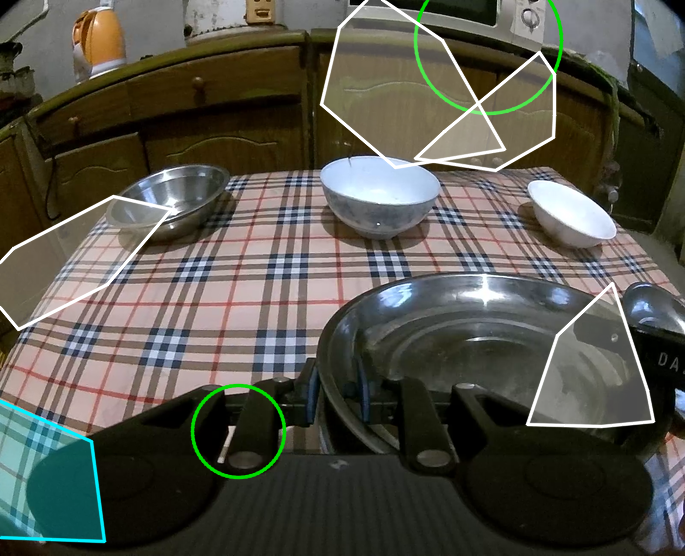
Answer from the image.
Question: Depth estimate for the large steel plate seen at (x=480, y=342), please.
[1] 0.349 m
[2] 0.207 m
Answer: 2

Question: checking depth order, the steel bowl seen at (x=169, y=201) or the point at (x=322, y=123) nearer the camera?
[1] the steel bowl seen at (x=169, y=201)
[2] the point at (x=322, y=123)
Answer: 1

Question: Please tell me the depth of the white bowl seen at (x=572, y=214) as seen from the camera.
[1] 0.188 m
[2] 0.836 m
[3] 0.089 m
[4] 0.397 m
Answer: 4

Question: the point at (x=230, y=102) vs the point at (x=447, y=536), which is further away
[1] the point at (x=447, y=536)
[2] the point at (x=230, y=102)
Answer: 2

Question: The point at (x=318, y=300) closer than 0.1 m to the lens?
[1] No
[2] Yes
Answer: 1

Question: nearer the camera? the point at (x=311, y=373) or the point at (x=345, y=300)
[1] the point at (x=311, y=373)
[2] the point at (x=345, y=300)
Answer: 1

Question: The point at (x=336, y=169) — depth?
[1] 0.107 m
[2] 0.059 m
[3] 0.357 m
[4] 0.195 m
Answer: 3

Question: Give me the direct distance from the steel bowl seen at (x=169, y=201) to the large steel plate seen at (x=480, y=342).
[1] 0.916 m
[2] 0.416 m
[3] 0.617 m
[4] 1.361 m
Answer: 2

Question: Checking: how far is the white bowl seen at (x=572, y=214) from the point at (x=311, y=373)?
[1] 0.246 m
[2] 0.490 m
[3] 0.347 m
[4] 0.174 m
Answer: 2

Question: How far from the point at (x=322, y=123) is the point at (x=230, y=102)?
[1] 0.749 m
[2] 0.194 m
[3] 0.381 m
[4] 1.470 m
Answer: 2

